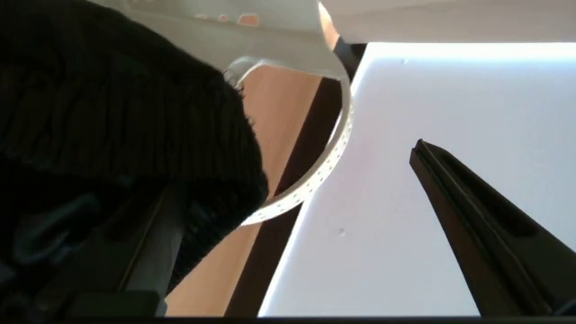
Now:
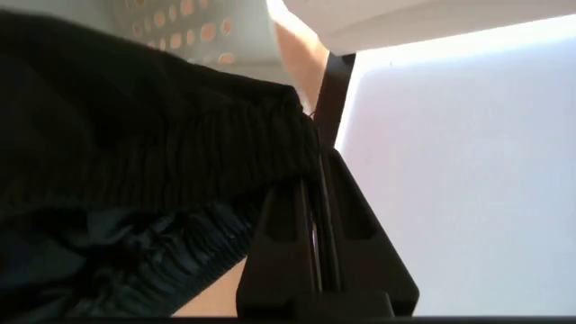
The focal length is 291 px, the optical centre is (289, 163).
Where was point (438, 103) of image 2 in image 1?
[447, 112]
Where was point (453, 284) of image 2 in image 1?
[431, 300]
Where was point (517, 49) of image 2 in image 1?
[540, 72]
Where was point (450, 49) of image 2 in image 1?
[469, 58]
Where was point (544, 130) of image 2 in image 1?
[553, 161]
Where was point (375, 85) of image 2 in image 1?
[383, 81]
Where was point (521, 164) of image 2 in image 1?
[522, 191]
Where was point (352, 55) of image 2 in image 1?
[362, 45]
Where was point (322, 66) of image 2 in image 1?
[329, 49]
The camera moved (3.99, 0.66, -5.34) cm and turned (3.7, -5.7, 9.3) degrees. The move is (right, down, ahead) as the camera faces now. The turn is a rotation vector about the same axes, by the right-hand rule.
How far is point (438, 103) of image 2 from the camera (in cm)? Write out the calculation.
Match in image 1: (447, 112)
Lens distortion: small
Without the rotation = (447, 112) rotated by (-3.7, 5.7, -9.3) degrees = (475, 100)
Disparity in x = 475 - 438 = 37 px
Pixels from centre = 475 - 289 = 186 px
Depth = (focal length * move right - pixels from centre * move ahead) / disparity = (291 * 3.99 - 186 * (-5.34)) / 37 = (1161.09 - (-993.24)) / 37 = 2154.33 / 37 = 58.2 cm
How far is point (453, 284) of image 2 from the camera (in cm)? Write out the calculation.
Match in image 1: (431, 300)
Lens distortion: small
Without the rotation = (431, 300) rotated by (-3.7, 5.7, -9.3) degrees = (499, 303)
Disparity in x = 499 - 453 = 46 px
Pixels from centre = 499 - 289 = 210 px
Depth = (focal length * move right - pixels from centre * move ahead) / disparity = (291 * 3.99 - 210 * (-5.34)) / 46 = (1161.09 - (-1121.4)) / 46 = 2282.49 / 46 = 49.6 cm
